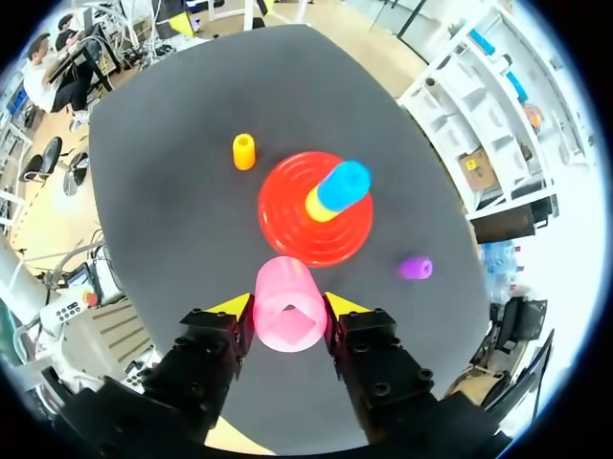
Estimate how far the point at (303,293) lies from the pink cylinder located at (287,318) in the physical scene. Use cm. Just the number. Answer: 1.5
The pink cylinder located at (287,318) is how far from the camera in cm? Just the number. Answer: 8.3
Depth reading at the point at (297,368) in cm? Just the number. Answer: 25.6
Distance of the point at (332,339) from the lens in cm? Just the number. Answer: 7.6
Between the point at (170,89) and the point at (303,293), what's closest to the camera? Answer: point at (303,293)
